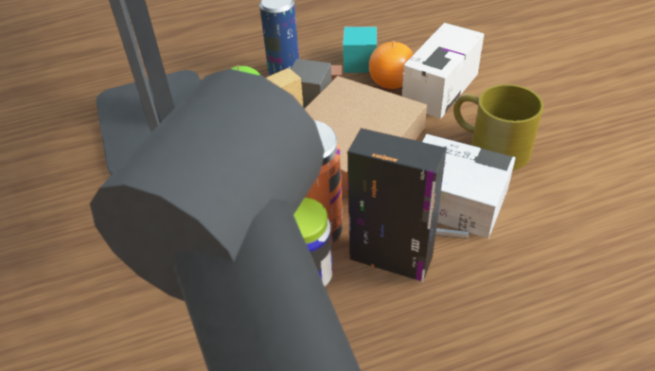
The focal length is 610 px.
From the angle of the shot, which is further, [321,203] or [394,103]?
[394,103]

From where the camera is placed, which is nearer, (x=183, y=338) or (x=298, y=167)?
(x=298, y=167)

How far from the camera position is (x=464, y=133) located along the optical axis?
2.916 feet

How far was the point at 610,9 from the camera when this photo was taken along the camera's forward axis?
1104mm

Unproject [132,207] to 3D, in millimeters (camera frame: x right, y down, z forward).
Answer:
(-79, 9, 247)

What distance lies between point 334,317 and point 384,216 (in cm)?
41.0

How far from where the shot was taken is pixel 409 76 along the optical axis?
0.90 meters

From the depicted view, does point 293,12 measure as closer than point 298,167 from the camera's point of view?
No

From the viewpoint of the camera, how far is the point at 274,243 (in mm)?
250

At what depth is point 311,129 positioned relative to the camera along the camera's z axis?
11.33 inches

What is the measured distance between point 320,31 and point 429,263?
546mm

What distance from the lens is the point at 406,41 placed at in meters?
1.06

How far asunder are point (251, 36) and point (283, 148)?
873mm

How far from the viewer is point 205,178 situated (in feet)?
0.80

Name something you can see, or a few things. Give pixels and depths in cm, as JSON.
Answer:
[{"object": "can", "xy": [279, 31], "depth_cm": 92.3}, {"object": "box", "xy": [471, 186], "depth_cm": 73.3}, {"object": "cube", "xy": [359, 48], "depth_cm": 97.4}, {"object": "mug", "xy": [503, 131], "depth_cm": 78.5}]

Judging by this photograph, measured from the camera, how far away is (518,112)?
2.782ft

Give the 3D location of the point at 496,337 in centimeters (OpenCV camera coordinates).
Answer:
(17.9, 16.1, 65.8)

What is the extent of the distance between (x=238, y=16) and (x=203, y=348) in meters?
0.99
